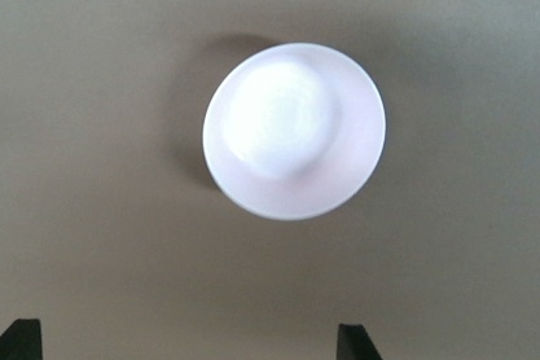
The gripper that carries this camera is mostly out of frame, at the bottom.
1. The white bowl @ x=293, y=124 is the target. How far do I shift sideways and vertically to align?
right by 62 millimetres / up by 71 millimetres
2. what's the forward distance to the white bowl from the fingertips along the gripper's pointing direction
208 millimetres
